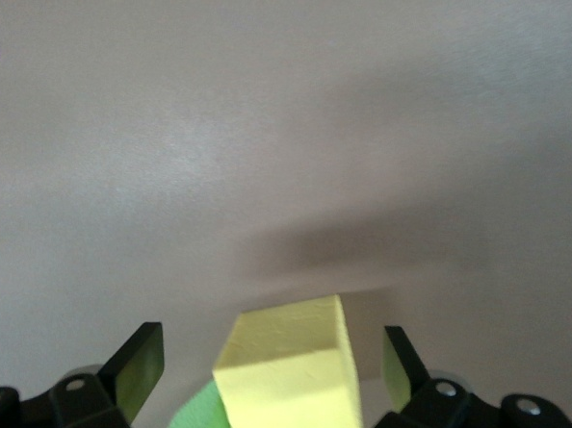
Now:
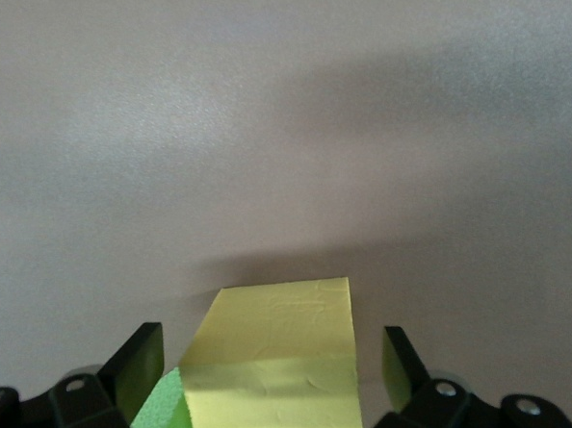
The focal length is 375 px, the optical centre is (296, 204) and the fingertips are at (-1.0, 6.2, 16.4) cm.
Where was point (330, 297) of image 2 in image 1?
[323, 311]
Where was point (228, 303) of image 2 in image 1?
[247, 323]
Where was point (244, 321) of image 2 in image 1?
[259, 335]
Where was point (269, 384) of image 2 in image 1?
[281, 379]
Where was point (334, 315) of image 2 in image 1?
[326, 324]
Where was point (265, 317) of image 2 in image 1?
[274, 330]
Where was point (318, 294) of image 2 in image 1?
[314, 310]
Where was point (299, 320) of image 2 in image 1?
[299, 330]
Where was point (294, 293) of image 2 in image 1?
[296, 311]
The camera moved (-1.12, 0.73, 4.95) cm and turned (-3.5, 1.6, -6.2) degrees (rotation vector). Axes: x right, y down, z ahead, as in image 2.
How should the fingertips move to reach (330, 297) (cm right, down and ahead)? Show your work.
Same point in image 1: (323, 311)
Lens distortion: small
With the camera's turn undone = (323, 311) rotated by (3.5, -1.6, 6.2) degrees = (302, 288)
Disparity in x = 302 - 330 = -28 px
Pixels from centre = 302 - 296 = 6 px
Depth = (focal length * move right - pixels from centre * move ahead) / disparity = (375 * (-1.12) - 6 * 4.95) / (-28) = (-420 - 29.7) / (-28) = -449.7 / (-28) = 16.1 cm
Right of the camera = (x - centre x) * depth / focal length = (330 - 296) * 16.1 / 375 = 1.5 cm
Down from the camera = (y - centre y) * depth / focal length = (297 - 204) * 16.1 / 375 = 4.0 cm
Offset = (right, down, depth) - fingertips = (1.5, 4.0, 16.1) - (-1.0, 6.2, 16.4) = (2.5, -2.2, -0.3) cm
Between the fingers? no
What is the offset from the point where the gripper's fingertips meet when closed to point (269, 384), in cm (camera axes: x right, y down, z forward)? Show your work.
Same point in image 1: (281, 379)
Lens distortion: small
With the camera's turn undone = (281, 379) rotated by (3.5, -1.6, 6.2) degrees = (254, 349)
Disparity in y = 349 - 384 = -35 px
Pixels from centre = 349 - 204 = 145 px
Depth = (focal length * move down - pixels from centre * move ahead) / disparity = (375 * 0.73 - 145 * 4.95) / (-35) = (273.75 - 717.75) / (-35) = -444 / (-35) = 12.7 cm
Right of the camera = (x - centre x) * depth / focal length = (269 - 296) * 12.7 / 375 = -0.9 cm
Down from the camera = (y - centre y) * depth / focal length = (384 - 204) * 12.7 / 375 = 6.1 cm
Offset = (right, down, depth) - fingertips = (-0.9, 6.1, 12.7) - (-1.0, 6.2, 16.4) = (0.1, -0.1, -3.7) cm
Between the fingers? maybe
